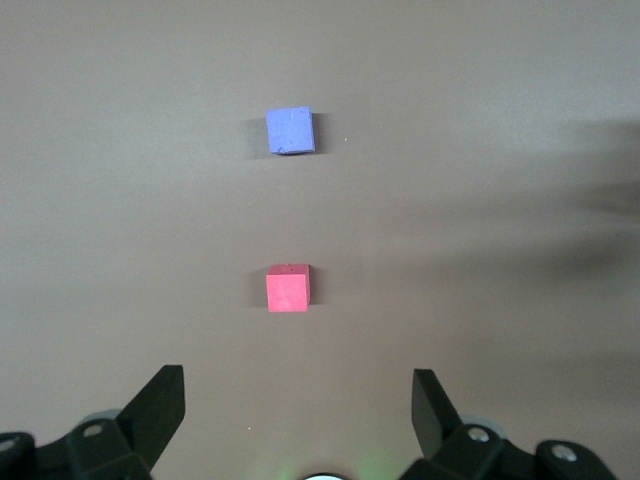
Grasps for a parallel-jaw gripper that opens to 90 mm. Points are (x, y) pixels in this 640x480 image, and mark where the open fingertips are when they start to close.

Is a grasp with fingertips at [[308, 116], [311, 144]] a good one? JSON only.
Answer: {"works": false, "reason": "too_narrow"}

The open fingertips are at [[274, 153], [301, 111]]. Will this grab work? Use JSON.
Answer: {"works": false, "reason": "finger_hits_object"}

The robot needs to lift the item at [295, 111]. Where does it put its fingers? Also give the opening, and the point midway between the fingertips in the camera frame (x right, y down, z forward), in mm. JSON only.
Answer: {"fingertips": [[264, 135], [320, 129]], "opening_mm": 83, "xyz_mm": [-45, -165, 572]}

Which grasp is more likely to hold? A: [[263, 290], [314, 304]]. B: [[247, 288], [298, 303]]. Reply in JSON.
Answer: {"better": "A", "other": "finger_hits_object"}

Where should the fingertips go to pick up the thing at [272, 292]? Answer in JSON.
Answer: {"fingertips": [[264, 287], [315, 286]]}

